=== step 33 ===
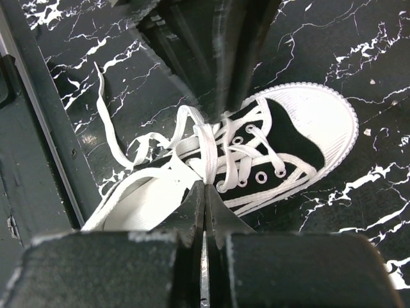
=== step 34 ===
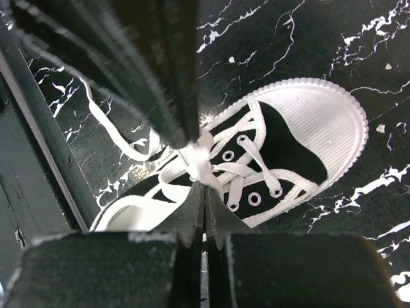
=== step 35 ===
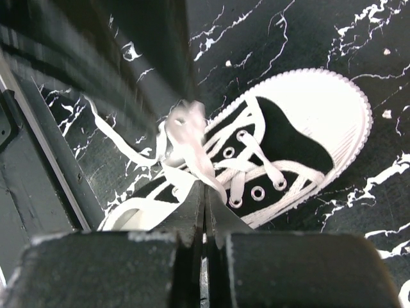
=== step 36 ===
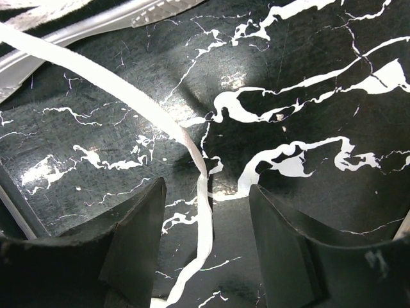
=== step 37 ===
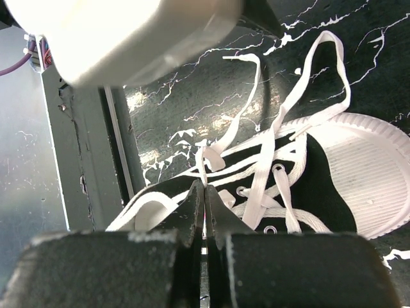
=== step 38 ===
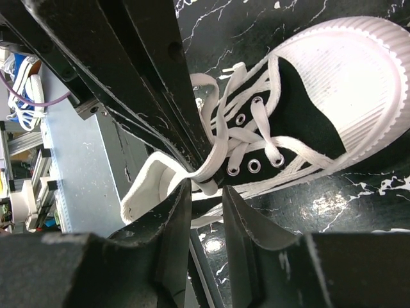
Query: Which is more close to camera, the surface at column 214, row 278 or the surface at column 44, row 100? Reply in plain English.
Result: Looks like the surface at column 214, row 278.
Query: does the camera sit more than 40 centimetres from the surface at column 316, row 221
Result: No
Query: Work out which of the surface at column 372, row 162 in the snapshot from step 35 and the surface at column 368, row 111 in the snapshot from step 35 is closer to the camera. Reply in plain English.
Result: The surface at column 368, row 111 in the snapshot from step 35 is nearer.
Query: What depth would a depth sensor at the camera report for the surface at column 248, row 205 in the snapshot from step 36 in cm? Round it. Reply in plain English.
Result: Looks like 16 centimetres.
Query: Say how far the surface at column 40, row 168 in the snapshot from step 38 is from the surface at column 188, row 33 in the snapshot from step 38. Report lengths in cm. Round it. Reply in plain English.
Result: ~77 centimetres
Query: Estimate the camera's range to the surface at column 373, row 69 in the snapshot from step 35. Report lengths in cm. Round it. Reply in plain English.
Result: Its depth is about 19 centimetres.
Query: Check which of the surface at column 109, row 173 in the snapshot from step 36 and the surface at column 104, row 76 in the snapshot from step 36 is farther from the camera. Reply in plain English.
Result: Farther: the surface at column 109, row 173 in the snapshot from step 36
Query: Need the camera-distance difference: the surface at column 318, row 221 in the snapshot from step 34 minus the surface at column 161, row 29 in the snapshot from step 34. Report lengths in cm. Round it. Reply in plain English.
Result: 13 centimetres, approximately.
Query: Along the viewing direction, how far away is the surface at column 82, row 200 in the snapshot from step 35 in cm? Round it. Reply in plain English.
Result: That's 28 centimetres.
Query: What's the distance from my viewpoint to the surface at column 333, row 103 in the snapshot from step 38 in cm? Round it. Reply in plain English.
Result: Estimated at 13 centimetres.
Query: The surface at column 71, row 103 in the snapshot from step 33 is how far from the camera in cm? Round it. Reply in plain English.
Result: I'd say 30 centimetres.
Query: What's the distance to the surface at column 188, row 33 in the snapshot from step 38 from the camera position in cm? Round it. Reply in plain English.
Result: The surface at column 188, row 33 in the snapshot from step 38 sits about 28 centimetres away.
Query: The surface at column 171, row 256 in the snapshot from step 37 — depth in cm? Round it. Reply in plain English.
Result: Maybe 4 centimetres.
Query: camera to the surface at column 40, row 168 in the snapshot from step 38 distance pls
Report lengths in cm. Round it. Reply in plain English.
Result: It's 81 centimetres away.
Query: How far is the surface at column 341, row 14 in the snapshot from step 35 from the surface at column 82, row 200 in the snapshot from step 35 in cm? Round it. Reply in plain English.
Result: Somewhere around 31 centimetres.
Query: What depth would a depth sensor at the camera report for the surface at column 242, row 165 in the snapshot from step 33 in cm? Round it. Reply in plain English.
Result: Somewhere near 18 centimetres.
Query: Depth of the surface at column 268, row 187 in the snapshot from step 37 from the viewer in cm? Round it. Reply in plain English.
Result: Close to 17 centimetres.
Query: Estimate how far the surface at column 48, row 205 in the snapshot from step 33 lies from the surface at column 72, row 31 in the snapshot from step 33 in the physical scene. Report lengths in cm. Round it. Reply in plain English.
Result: My estimate is 22 centimetres.
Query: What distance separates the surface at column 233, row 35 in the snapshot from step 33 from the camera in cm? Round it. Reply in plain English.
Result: Estimated at 12 centimetres.
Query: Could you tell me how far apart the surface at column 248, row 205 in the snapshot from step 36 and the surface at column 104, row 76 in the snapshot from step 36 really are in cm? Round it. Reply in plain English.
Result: It's about 11 centimetres.
